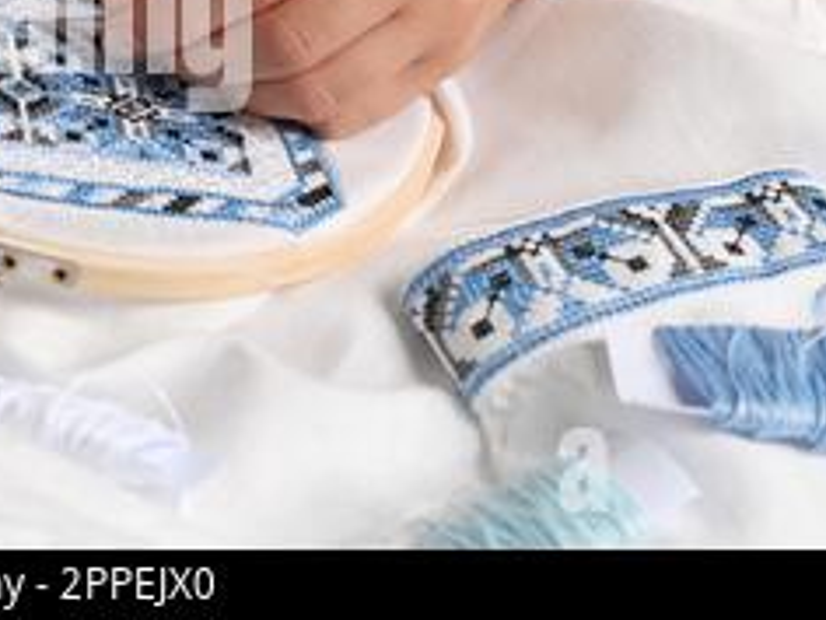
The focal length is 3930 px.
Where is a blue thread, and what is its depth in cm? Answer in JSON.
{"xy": [544, 516], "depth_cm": 96.2}
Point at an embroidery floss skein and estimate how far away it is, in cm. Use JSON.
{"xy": [85, 432], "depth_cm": 97.7}
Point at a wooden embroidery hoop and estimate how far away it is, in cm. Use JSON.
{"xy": [78, 260], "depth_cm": 100.8}
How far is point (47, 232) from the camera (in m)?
1.02
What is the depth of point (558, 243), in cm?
103.8
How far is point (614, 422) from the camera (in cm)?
99.7
